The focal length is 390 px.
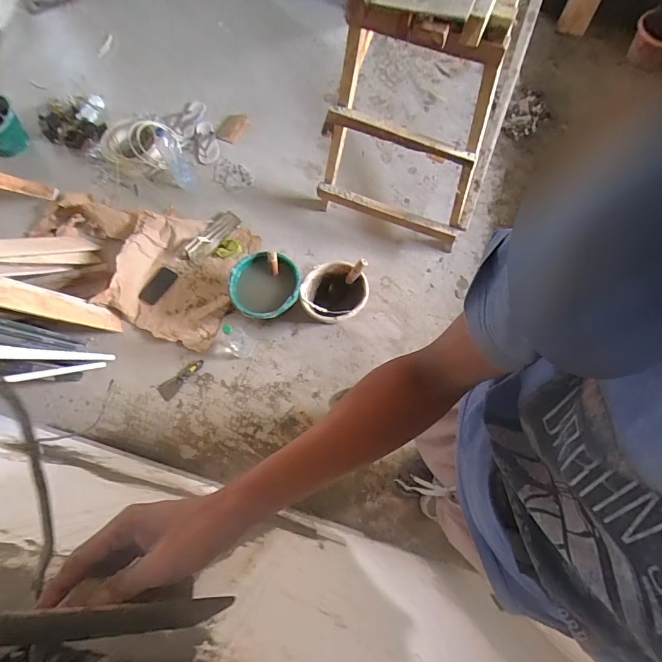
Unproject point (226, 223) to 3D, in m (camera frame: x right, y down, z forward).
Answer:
(-0.469, -0.483, 1.748)

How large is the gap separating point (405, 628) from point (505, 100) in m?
1.651

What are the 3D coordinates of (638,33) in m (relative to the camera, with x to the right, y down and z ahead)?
(1.408, -1.362, 1.786)

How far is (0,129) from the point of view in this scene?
1748 mm

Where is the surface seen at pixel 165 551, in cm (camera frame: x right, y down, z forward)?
(-13.1, 17.4, 30.8)

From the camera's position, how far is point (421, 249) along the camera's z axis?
5.629 feet

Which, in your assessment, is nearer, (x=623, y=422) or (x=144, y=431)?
(x=623, y=422)

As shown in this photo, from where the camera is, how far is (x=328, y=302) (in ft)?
5.241

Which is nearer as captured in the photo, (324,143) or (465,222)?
(465,222)

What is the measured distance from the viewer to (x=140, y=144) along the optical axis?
180.9cm

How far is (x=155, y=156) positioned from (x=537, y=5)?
5.160 ft

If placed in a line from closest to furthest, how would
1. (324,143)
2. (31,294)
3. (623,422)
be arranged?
(623,422) → (31,294) → (324,143)

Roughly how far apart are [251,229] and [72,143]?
101.4cm

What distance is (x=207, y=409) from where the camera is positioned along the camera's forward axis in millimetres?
1511

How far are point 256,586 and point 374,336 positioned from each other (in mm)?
1085

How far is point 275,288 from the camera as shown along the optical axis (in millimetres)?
1547

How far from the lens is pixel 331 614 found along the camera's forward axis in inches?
23.54

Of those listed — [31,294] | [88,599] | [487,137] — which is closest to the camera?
[88,599]

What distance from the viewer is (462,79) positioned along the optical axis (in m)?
1.950

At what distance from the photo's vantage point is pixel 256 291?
1517mm

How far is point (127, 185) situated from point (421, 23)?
1.538 metres

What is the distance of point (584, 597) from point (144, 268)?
173.0 cm

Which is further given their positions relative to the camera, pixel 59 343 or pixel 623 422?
pixel 59 343
